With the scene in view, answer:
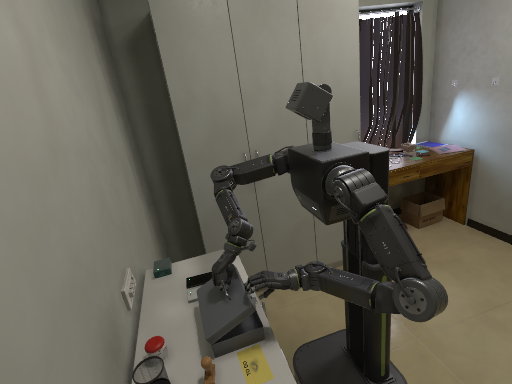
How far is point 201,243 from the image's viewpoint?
2.665 m

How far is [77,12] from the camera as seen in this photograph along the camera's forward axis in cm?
131.3

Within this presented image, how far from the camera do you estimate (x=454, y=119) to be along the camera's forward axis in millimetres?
2715

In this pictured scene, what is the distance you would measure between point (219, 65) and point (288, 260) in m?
1.513

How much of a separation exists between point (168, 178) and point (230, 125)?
842mm

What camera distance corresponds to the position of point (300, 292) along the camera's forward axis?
2.275m

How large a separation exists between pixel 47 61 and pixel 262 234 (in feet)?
5.419

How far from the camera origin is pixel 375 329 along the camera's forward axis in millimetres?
1173

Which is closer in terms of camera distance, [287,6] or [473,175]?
[287,6]

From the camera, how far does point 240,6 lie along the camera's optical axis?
1.681m

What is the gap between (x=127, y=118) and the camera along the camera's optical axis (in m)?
2.052

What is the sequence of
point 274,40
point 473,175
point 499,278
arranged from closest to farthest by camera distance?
1. point 274,40
2. point 499,278
3. point 473,175

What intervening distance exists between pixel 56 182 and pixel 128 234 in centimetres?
63.5

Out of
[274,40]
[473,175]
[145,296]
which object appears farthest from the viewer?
[473,175]

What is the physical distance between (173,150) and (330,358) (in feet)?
5.947

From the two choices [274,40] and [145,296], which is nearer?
[145,296]

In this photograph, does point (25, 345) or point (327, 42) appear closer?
point (25, 345)

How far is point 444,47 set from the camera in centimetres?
265.0

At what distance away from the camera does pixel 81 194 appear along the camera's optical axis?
844 mm

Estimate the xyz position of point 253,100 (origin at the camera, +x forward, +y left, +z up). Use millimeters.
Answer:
(1862, 16, 591)

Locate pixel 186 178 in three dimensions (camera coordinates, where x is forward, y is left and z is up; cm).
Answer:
(244.8, 59.0, 11.5)

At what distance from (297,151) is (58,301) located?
785 mm

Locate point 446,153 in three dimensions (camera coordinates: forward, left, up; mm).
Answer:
(2580, -1704, 344)
